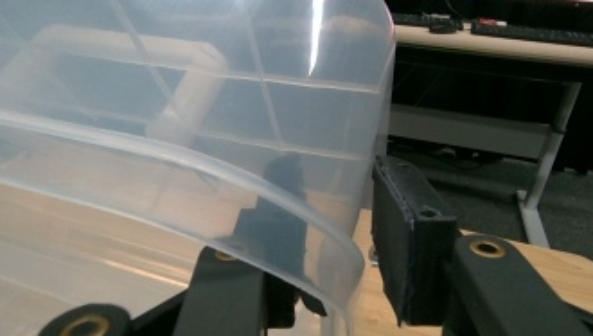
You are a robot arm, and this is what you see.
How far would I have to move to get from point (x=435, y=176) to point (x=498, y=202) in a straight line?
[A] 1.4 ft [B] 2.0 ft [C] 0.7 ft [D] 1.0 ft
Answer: [D] 1.0 ft
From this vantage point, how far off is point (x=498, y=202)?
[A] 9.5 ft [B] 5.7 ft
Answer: [B] 5.7 ft
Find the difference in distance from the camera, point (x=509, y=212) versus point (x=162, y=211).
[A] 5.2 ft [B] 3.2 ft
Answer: [A] 5.2 ft
